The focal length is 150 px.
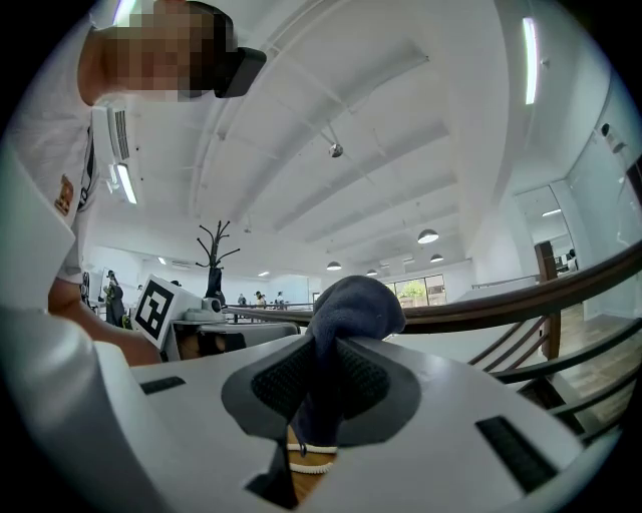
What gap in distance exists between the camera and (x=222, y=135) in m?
1.980

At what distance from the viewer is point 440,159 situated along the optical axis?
286.1 centimetres

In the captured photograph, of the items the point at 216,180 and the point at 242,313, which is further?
the point at 216,180

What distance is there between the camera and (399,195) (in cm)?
433.6

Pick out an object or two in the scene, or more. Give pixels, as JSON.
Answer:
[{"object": "dark blue cloth", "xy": [351, 300]}]

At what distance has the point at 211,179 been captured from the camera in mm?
2958

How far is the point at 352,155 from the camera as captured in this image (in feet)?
10.219

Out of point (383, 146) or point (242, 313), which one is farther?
point (383, 146)

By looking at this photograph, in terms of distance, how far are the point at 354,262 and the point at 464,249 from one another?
18.479ft

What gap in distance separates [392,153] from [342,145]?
121.0cm

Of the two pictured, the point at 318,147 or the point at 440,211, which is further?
the point at 440,211

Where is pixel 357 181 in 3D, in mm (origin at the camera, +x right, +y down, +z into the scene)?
(935, -2135, 3824)

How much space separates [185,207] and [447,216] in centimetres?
914.3

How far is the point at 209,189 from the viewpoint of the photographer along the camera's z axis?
133.06 inches

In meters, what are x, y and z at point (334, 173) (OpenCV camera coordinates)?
(0.294, -2.256, 3.654)

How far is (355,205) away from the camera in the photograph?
4.851 m

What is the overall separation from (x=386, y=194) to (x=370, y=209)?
0.828 meters

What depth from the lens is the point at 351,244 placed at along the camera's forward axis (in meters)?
6.898
